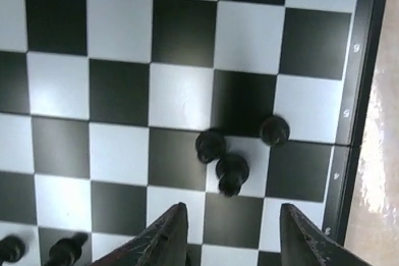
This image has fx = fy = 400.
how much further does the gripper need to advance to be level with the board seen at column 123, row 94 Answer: 0.074 m
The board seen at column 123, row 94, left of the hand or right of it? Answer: Left
